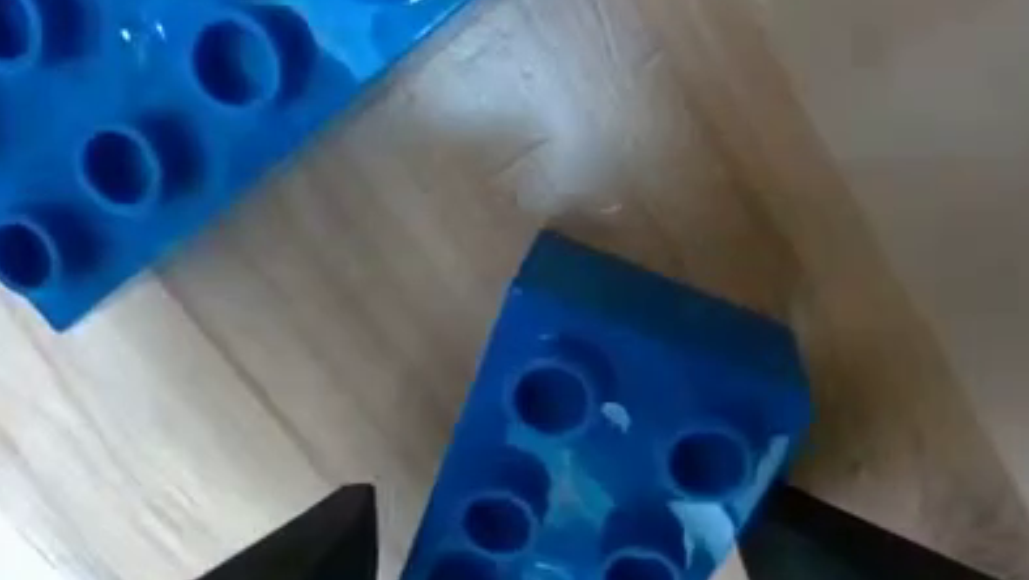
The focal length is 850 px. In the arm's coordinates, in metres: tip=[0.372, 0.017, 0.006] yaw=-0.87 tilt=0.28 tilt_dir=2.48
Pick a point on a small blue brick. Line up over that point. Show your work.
Small blue brick: at (578, 555)
Going straight down, the gripper lands at: (561, 525)
Gap right in the image ≈ 0.004 m
Gap up in the image ≈ 0.008 m (measured in the arm's xy plane; from this camera angle, the point appears below the landing spot)
Image right, in the arm's axes = (cos(yaw), sin(yaw)) = (cos(-0.87), sin(-0.87)) = (0.645, -0.764)
Image up, in the arm's axes = (-sin(yaw), cos(yaw)) = (0.764, 0.645)
Move = gap right × image right + gap up × image up = 0.004 × (0.645, -0.764) + 0.008 × (0.764, 0.645) = (0.009, 0.002) m
Target = tip + move = (0.372, 0.017) + (0.009, 0.002) = (0.381, 0.019) m
Distance to move = √(0.009² + 0.002²) = 0.009 m
Already lined up (within 0.02 m)? 0.009 < 0.02, so yes
